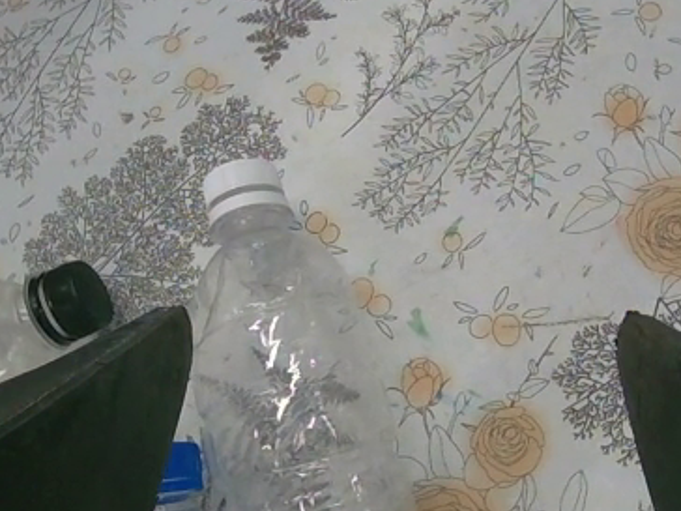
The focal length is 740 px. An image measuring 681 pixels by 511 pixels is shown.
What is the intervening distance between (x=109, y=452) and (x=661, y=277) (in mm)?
222

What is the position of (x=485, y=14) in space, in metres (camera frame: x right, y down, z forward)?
(0.065, -0.107, 0.320)

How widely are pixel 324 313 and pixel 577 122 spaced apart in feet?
0.428

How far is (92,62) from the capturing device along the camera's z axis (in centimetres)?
36.5

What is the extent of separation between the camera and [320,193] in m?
0.316

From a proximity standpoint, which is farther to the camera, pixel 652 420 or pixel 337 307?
pixel 337 307

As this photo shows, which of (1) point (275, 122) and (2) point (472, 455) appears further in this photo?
(1) point (275, 122)

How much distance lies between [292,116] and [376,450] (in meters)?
0.148

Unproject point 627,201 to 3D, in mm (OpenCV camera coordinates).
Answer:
(114, -22, 282)

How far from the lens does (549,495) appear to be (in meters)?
0.261

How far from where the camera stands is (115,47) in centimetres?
36.5

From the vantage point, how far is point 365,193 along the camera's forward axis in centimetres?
31.1

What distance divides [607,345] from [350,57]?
0.550ft

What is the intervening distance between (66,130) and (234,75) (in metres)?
0.085

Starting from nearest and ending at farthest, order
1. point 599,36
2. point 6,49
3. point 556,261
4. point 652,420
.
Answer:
1. point 652,420
2. point 556,261
3. point 599,36
4. point 6,49

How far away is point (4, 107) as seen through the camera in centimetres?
37.1

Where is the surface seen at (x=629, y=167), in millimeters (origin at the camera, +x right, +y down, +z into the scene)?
(117, -35, 285)

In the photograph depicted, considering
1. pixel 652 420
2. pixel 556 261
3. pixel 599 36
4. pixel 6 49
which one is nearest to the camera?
pixel 652 420

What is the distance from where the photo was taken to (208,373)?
27.3 cm

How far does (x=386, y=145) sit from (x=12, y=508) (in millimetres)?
244

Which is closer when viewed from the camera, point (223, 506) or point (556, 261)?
point (223, 506)

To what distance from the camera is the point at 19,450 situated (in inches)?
3.65

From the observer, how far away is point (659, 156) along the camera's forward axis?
0.283m
